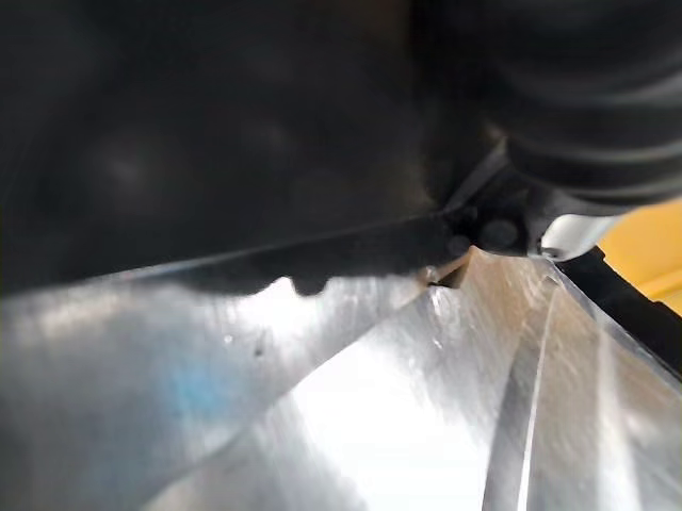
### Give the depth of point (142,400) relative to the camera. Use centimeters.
About 4.1 centimeters from the camera.

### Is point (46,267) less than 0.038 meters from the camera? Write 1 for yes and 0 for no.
0

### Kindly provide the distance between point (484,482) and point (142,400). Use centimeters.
Just about 7.0 centimeters.

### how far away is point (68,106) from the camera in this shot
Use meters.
Point (68,106) sits about 0.058 meters away.

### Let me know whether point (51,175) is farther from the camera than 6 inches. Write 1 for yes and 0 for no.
0

